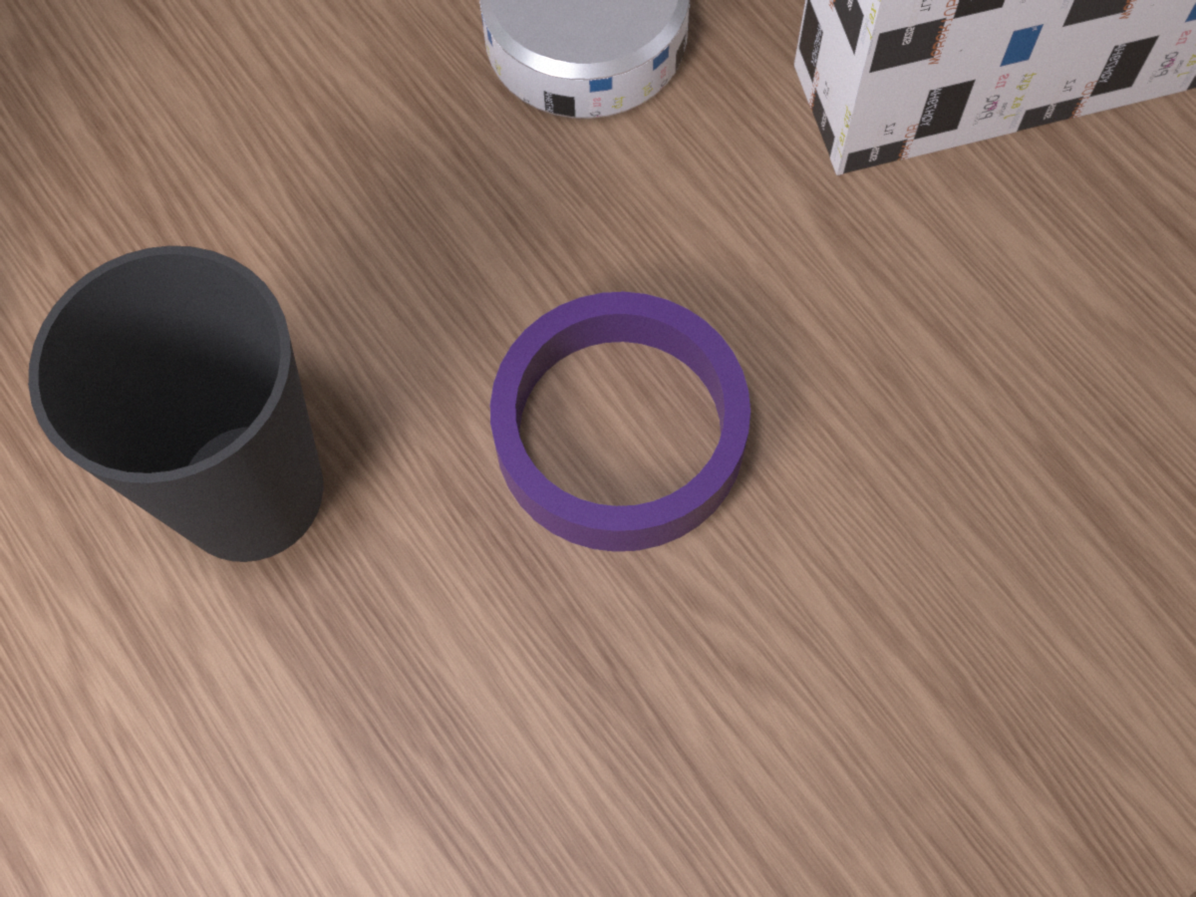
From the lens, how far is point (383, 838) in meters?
0.50

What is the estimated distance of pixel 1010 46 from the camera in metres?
0.54

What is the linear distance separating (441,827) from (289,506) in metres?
0.12

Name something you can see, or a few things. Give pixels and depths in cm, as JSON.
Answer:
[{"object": "cup", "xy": [181, 397], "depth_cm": 51.9}]

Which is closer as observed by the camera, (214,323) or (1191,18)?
(214,323)

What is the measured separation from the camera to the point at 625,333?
0.56 metres

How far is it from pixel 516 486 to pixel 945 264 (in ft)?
0.64

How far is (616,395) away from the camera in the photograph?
21.94 inches

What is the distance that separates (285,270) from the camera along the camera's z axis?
57.9cm

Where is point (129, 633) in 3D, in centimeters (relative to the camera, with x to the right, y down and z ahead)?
(-16.9, 6.7, 52.5)

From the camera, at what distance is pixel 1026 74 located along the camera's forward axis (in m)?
0.56

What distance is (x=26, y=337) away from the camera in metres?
0.57

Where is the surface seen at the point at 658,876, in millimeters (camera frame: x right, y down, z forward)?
(20, 144, 491)

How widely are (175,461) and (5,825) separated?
0.453 ft

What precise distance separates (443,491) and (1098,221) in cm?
28.1

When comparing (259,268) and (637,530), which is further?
(259,268)

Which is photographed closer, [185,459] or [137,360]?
[137,360]

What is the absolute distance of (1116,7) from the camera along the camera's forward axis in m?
0.53
